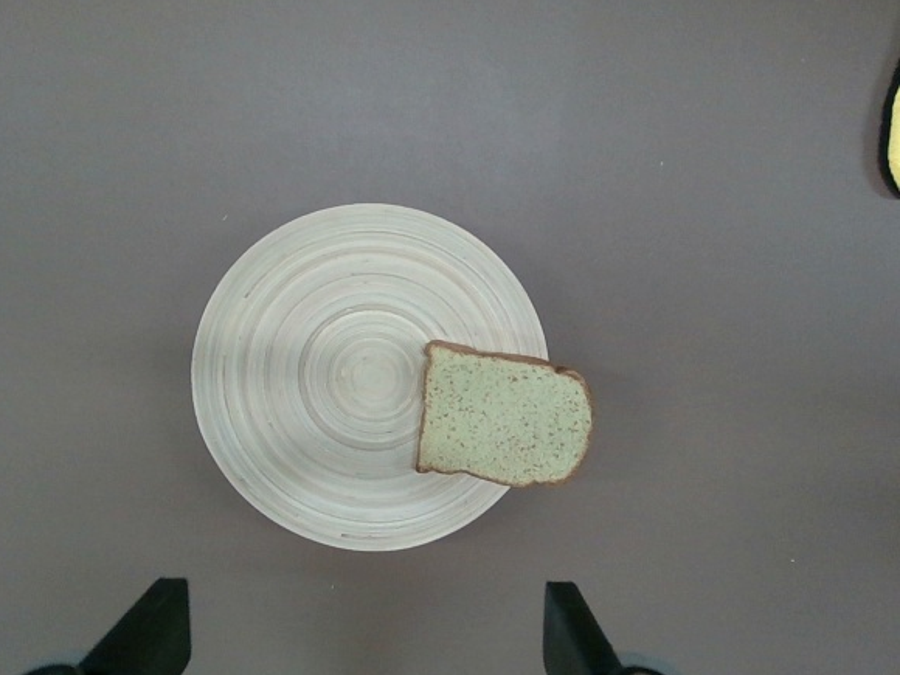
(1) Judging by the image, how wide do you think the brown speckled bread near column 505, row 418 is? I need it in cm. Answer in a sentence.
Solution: Side to side, the width of the brown speckled bread near column 505, row 418 is about 13.8 centimeters.
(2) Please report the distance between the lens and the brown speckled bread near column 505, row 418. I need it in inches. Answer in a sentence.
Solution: The range from the camera to the brown speckled bread near column 505, row 418 is 19.6 inches.
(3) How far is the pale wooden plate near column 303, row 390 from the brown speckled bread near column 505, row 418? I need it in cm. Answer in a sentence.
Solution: The segment joining the pale wooden plate near column 303, row 390 and the brown speckled bread near column 505, row 418 has a length of 17.7 centimeters.
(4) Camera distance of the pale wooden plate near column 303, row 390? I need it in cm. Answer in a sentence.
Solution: From where the picture was taken, the pale wooden plate near column 303, row 390 is about 53.0 centimeters away.
